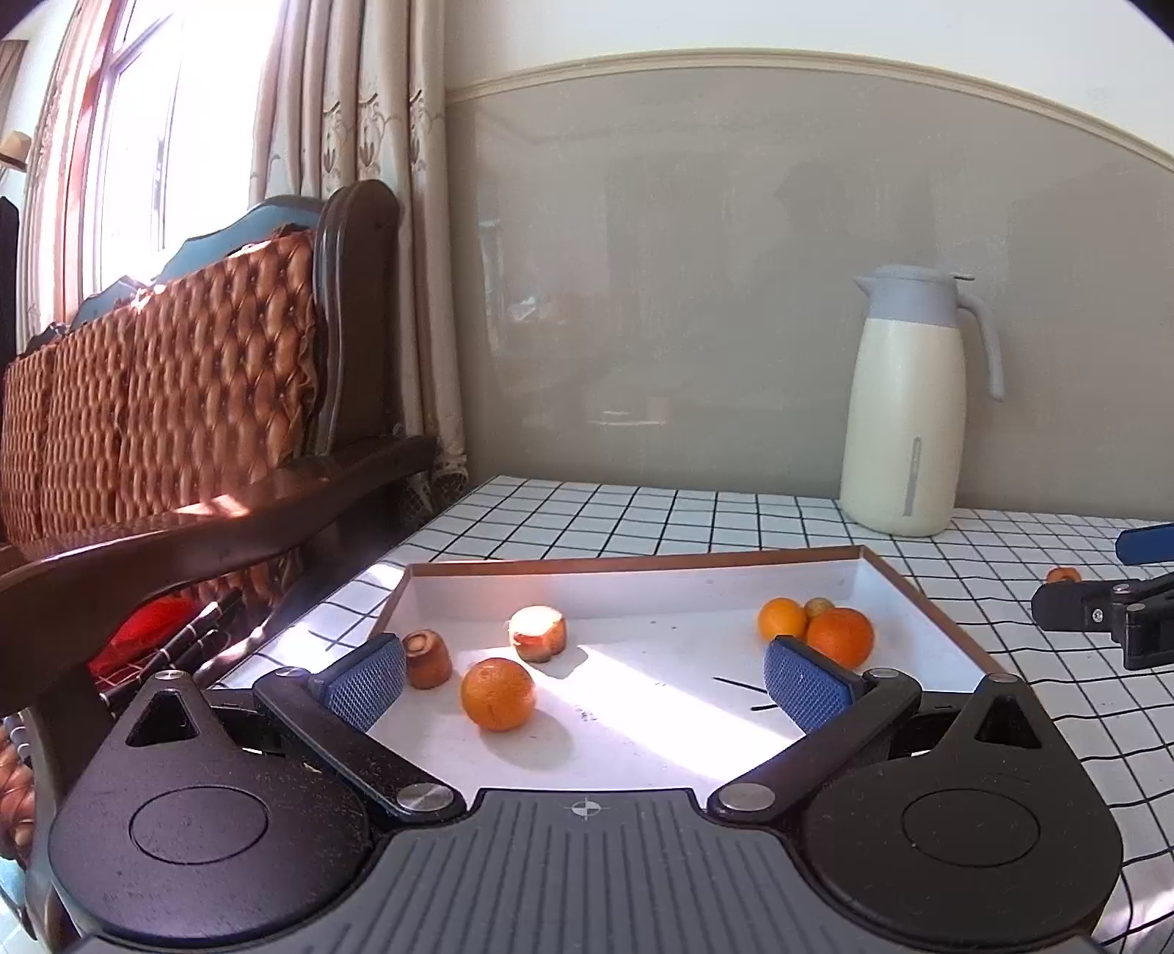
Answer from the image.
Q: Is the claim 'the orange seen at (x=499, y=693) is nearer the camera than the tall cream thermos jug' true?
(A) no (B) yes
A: B
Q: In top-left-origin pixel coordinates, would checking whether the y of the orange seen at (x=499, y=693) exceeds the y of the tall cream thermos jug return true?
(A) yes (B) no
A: A
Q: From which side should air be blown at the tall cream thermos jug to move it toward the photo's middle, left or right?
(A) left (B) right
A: B
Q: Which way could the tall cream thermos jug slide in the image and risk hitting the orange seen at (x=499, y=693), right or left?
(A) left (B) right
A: A
